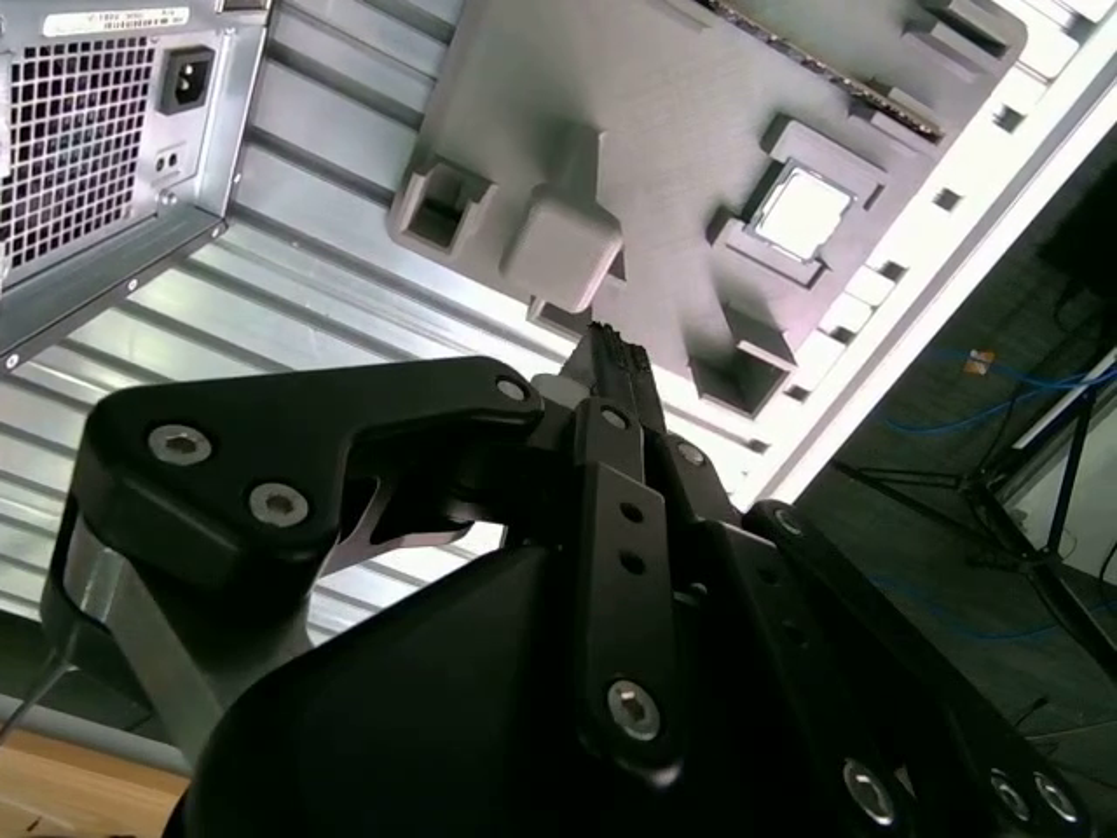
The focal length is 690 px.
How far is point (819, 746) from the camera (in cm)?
6.7
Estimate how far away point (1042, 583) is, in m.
1.07
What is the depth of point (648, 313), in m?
0.36
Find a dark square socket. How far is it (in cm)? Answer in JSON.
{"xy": [187, 68], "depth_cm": 27.5}
